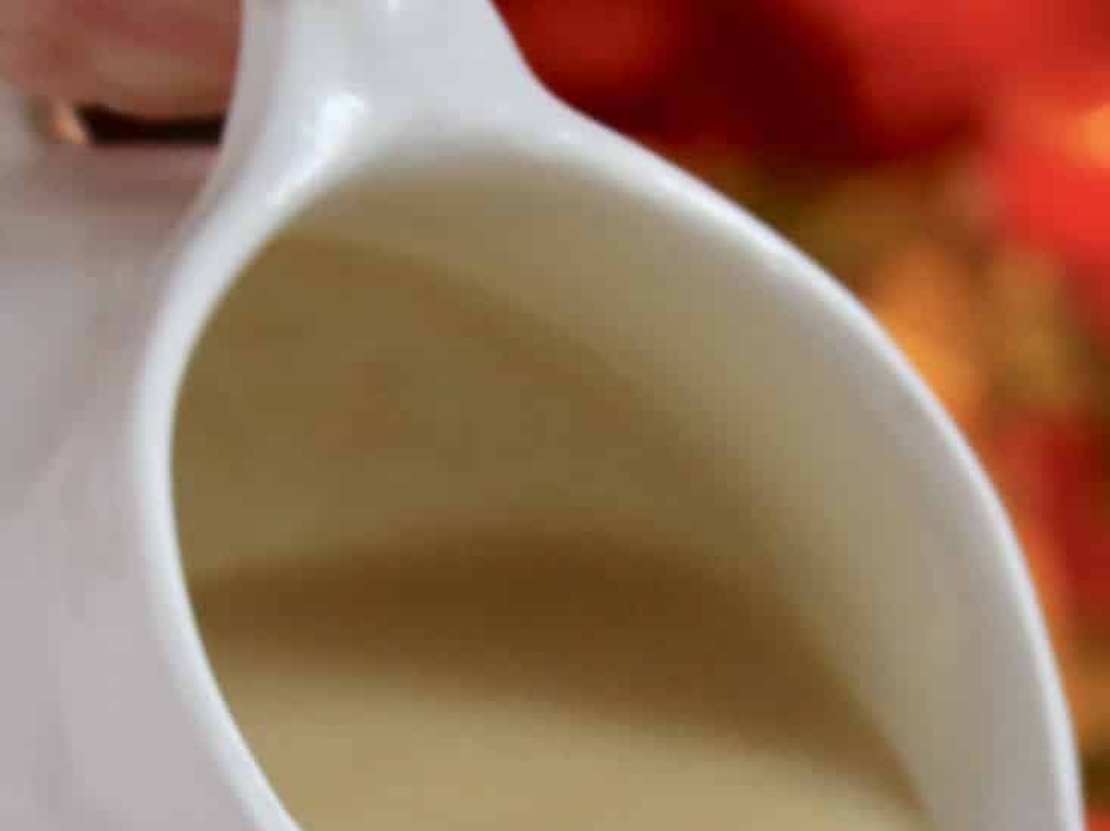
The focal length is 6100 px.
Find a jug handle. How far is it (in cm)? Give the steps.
Position in the image: (371, 56)
Endpoints: (224, 124), (488, 2)
Size in the image = √((488 - 224)² + (124 - 2)²) = 291 px
True size ≈ 1.8 cm
Distance from the camera = focal length · true size / size in the image = 6100 · 1.8 / 291 = 37.7 cm
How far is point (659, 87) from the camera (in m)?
0.60
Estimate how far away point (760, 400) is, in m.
0.40
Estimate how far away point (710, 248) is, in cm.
39.0
